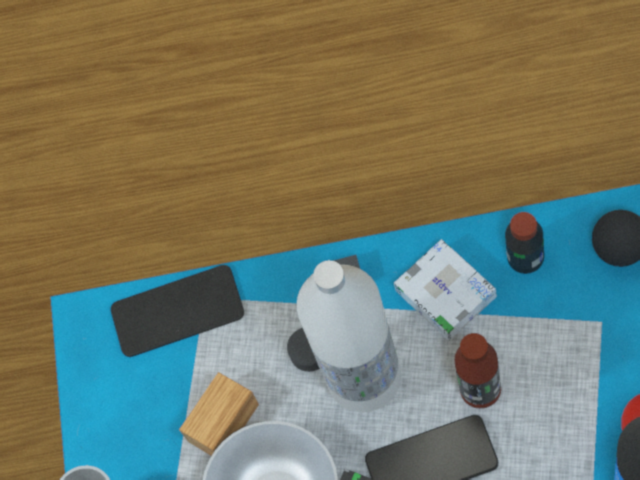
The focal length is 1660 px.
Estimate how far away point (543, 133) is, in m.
2.915
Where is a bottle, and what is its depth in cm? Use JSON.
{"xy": [477, 371], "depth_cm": 180.5}
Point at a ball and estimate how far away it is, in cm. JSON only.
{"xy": [617, 238], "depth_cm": 190.0}
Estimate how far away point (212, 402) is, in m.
1.903
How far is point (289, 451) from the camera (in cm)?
190.2
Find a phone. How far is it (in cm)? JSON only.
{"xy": [177, 310], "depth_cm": 200.0}
